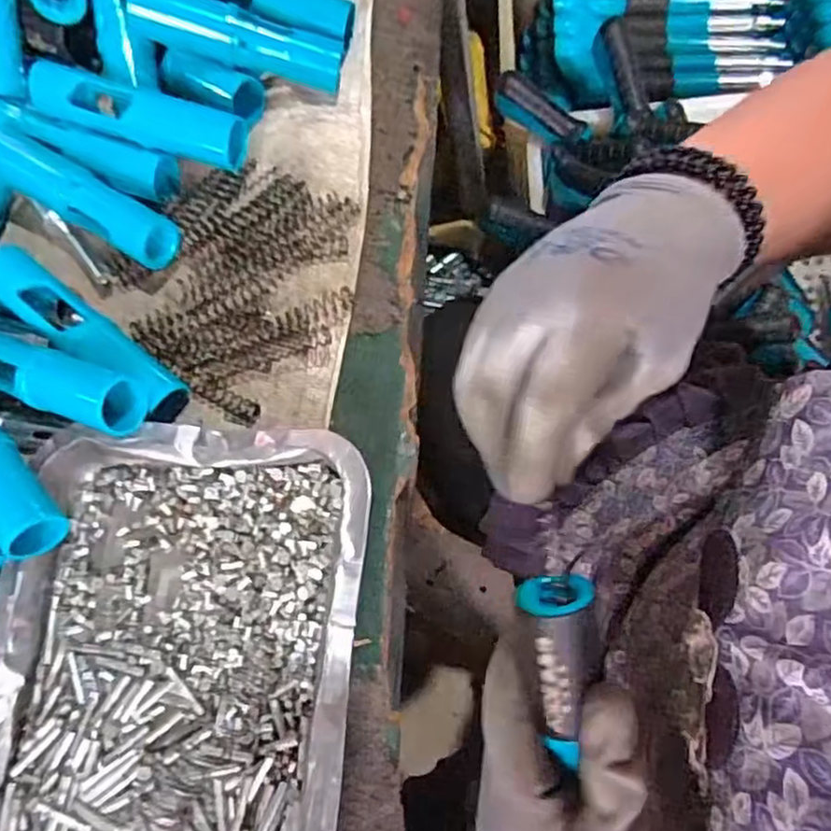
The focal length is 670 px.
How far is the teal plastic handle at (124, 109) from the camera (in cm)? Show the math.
Edges: (27, 81), (247, 149)
True size ≈ 13.6 cm
Size in pixels = √((247 - 27)² + (149 - 81)²) = 230 px
Distance from the camera = focal length × true size / size in pixels = 670 × 13.6 / 230 = 39.6 cm
